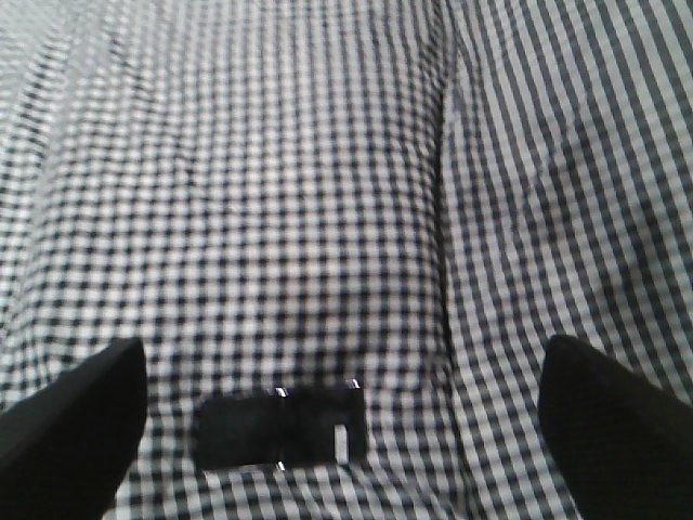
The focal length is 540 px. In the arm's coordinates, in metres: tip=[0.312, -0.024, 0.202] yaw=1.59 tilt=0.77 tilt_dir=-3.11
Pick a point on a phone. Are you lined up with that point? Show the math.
Phone: at (280, 428)
Where the gripper would land if it went straight down: (342, 447)
Offset right in the image ≈ -0.060 m
Offset up in the image ≈ 0.017 m
Image right, in the arm's axes = (cos(yaw), sin(yaw)) = (cos(1.59), sin(1.59)) = (-0.019, 1.000)
Image up, in the arm's axes = (-sin(yaw), cos(yaw)) = (-1.000, -0.019)
Move = offset right × image right + offset up × image up = -0.060 × (-0.019, 1.000) + 0.017 × (-1.000, -0.019) = (-0.016, -0.060) m
New position = tip + move = (0.312, -0.024) + (-0.016, -0.060) = (0.296, -0.084) m
Distance to move = √((-0.016)² + (-0.060)²) = 0.062 m
Lined up (within 0.02 m)? 0.062 ≥ 0.02, so no
